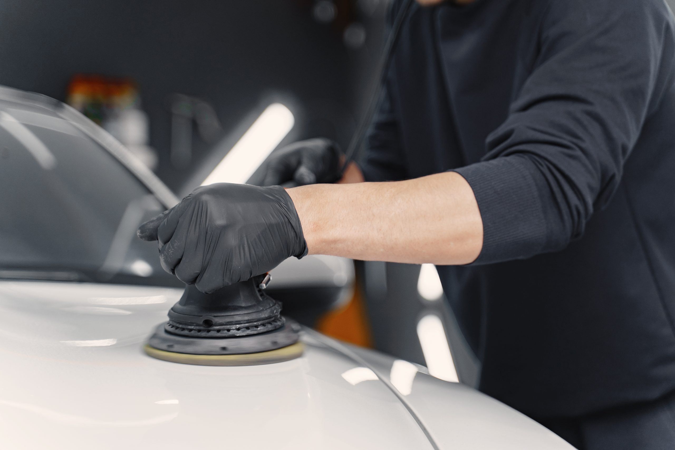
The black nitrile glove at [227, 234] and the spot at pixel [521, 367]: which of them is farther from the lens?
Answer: the spot at pixel [521, 367]
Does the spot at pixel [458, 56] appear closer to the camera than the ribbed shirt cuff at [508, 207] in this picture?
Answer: no
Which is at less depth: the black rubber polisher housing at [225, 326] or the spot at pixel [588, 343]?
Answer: the black rubber polisher housing at [225, 326]
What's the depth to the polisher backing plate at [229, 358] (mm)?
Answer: 656 mm
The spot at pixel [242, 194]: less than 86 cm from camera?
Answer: yes
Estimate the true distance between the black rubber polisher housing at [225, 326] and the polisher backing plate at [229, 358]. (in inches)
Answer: 1.3 in
